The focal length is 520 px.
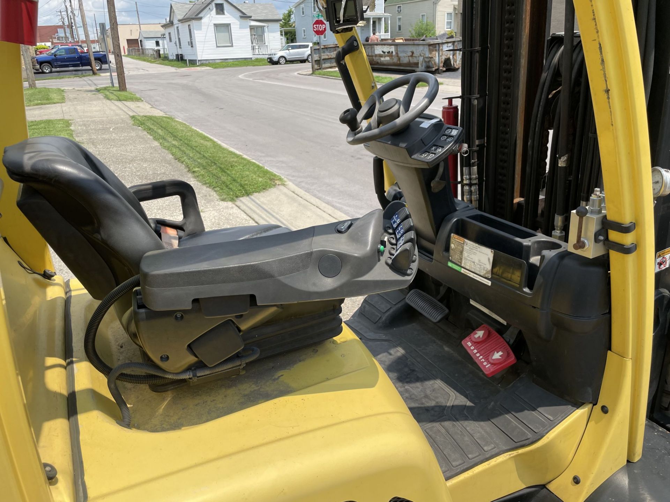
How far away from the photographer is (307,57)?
36219 mm

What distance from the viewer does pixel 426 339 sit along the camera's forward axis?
2422 millimetres

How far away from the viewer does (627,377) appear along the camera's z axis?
1609 mm

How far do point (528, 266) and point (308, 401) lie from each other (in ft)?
3.01

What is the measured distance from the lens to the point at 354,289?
4.58 feet

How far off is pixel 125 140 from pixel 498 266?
32.7 ft

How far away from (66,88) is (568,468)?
24702mm

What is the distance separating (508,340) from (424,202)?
0.66 meters

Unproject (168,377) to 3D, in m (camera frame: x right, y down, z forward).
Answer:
(-0.46, 0.35, 1.42)

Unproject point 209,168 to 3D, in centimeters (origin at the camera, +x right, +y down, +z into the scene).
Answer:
(-192, -127, 799)

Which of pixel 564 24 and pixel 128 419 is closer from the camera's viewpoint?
pixel 128 419

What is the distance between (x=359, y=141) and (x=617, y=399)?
1.27 metres

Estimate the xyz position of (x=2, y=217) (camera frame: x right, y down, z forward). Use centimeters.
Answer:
(-110, -11, 172)

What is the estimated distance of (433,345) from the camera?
2373 mm

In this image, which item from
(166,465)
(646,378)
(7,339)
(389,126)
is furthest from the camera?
(389,126)

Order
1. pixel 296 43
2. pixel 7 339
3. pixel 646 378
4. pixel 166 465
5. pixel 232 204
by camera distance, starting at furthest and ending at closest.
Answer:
pixel 296 43
pixel 232 204
pixel 646 378
pixel 166 465
pixel 7 339

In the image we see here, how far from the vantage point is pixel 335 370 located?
1531 millimetres

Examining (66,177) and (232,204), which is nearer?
(66,177)

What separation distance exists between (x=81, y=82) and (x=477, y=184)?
27837 mm

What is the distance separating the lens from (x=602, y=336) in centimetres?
162

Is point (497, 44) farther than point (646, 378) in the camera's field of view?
Yes

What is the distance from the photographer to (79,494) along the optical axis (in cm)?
107

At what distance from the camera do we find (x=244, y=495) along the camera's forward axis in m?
1.12
